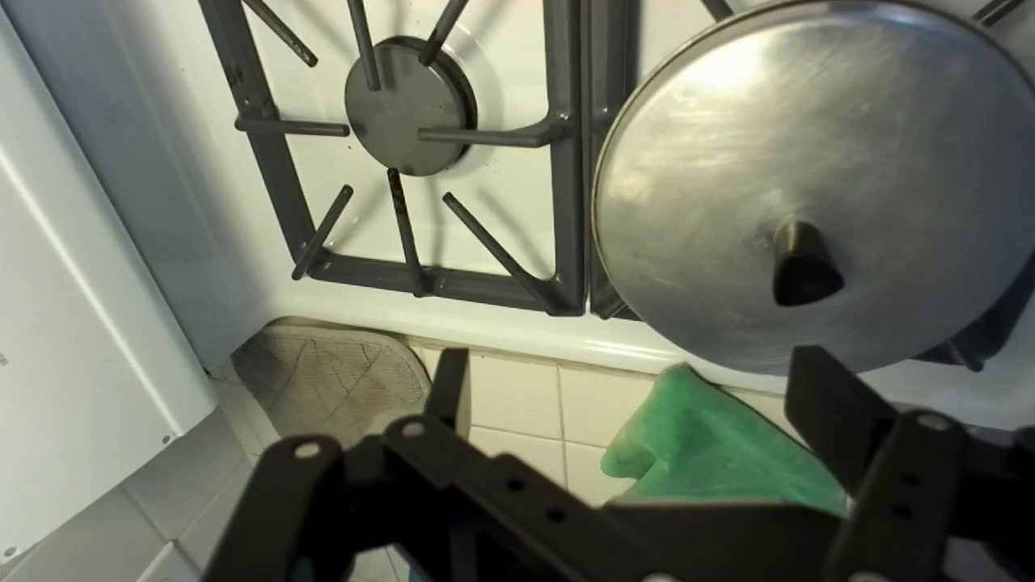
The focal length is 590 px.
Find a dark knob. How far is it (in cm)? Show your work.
Pixel: (804, 267)
Edges: (779, 230), (815, 301)
Size in the image = √((815 − 779)² + (301 − 230)²) = 80 px
True size ≈ 2.9 cm
Distance from the camera = focal length × true size / size in the image = 590 × 2.9 / 80 = 21.4 cm
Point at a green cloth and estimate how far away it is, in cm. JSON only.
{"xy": [720, 444], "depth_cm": 41.0}
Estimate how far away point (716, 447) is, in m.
0.412
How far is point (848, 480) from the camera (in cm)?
13.2
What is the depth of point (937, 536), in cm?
8.0
